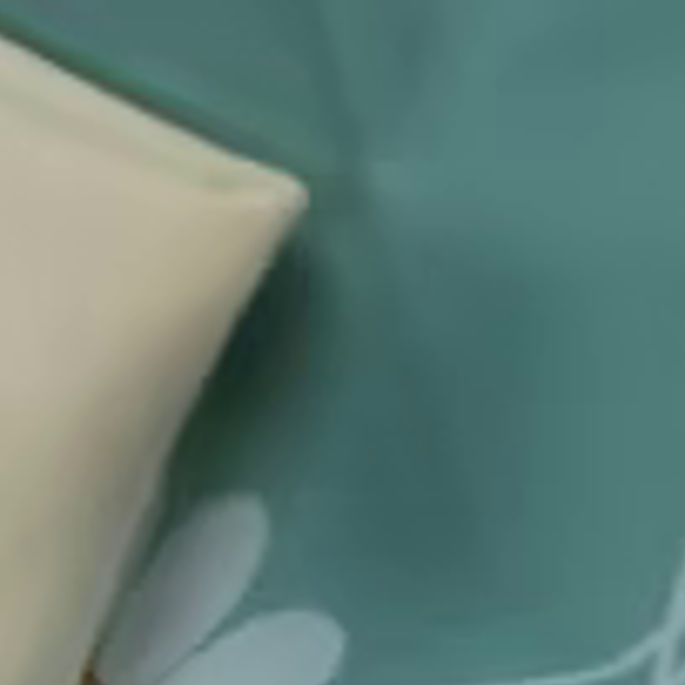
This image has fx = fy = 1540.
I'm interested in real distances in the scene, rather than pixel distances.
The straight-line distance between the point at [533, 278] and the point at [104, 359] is 6 cm.
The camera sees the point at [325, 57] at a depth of 20 cm.
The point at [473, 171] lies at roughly 19 cm from the camera.
